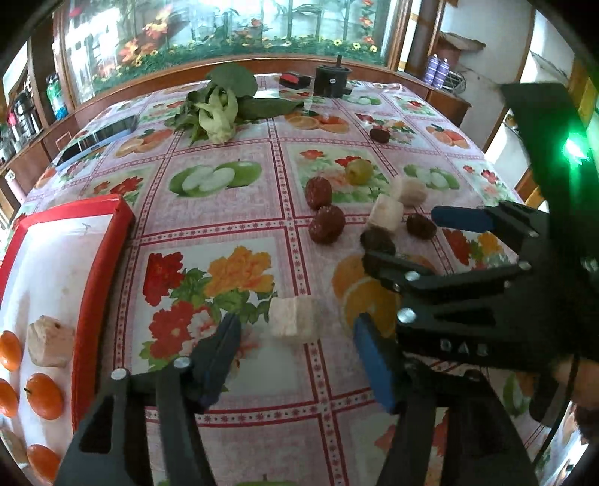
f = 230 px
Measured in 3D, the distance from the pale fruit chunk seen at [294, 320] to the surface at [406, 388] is 6.0 cm.
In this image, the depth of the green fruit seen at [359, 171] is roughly 18.6 cm.
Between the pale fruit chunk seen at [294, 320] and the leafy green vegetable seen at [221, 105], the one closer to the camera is the pale fruit chunk.
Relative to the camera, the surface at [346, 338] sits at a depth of 12.3 cm.
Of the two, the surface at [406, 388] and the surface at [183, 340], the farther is the surface at [183, 340].
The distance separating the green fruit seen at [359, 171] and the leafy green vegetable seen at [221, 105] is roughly 17.8 cm.
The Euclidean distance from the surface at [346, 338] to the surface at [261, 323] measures 4.9 cm.
